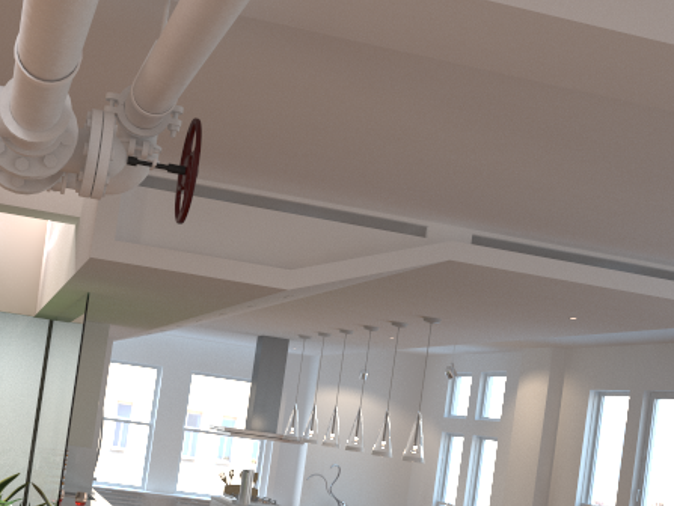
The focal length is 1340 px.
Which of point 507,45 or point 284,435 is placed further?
point 284,435

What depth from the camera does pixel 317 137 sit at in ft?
16.0

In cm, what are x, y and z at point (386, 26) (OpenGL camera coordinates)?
(12, 53, -319)

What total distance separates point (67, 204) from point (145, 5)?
11.2 ft

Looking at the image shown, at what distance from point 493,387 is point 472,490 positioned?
1121 mm

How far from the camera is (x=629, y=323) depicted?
7.75 meters

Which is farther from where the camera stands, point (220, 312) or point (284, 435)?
point (284, 435)

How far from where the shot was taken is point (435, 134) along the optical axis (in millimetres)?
4561

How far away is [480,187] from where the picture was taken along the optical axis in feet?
17.5

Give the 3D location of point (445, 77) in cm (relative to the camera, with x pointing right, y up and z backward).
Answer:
(31, 49, -385)

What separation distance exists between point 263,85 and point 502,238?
2.45 metres

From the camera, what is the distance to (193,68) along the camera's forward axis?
2836mm

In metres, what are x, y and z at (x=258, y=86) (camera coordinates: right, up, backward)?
(-0.24, 0.52, -4.25)

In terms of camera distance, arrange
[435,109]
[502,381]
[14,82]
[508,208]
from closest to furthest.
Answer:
[14,82] < [435,109] < [508,208] < [502,381]

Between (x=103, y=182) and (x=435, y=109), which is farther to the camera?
(x=435, y=109)

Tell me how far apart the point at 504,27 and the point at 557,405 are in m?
9.43

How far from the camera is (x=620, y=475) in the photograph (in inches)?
424

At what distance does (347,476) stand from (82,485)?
151 inches

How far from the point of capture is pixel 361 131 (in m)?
4.67

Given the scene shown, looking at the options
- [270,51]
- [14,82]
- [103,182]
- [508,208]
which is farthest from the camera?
[508,208]

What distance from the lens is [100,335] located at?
10.5 meters

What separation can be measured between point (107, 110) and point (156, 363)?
12425mm

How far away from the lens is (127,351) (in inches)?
615
